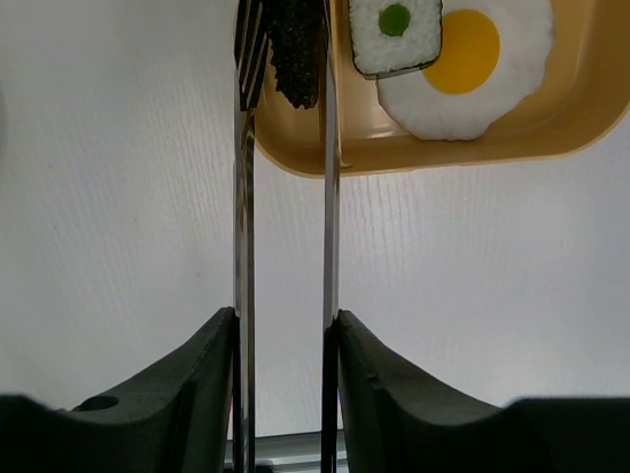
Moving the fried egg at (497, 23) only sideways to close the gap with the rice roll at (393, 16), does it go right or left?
left
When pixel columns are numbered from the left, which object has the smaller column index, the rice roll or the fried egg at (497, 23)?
the rice roll
